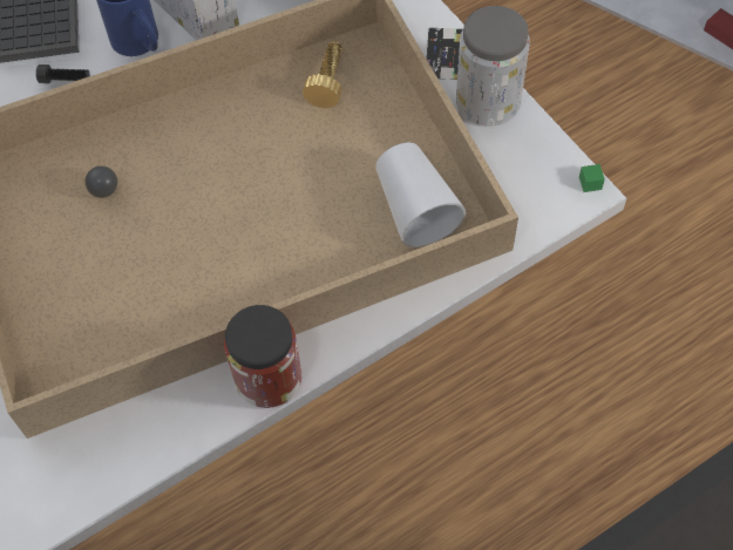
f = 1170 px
Find the distance between the jar at [491, 65] and the bolt at [324, 81]. Use a full sentence.
The distance from the jar at [491, 65] to the bolt at [324, 81] is 0.7 ft.
From where this photo was taken, how far away is the jar at [491, 65]? Use a full sentence.
The picture puts the jar at [491, 65] at a depth of 4.5 ft.
3.8 ft: is the bolt at [324, 81] farther than that from the camera? True or false?
true
Which is nearest the camera out of the point at [122, 38] and the point at [395, 259]? Use a full sentence.
Weighing the point at [122, 38] against the point at [395, 259] for camera distance, the nearer is the point at [395, 259].
The point at [62, 119] and the point at [691, 407]: which of them is farther from the lens? Use a full sentence.
Of the pair the point at [62, 119] and the point at [691, 407], the one farther out is the point at [691, 407].
Between the point at [208, 243] and the point at [122, 38], what's the distance? Reply in plain English.
Straight-line distance, the point at [208, 243] to the point at [122, 38]: 1.1 ft.
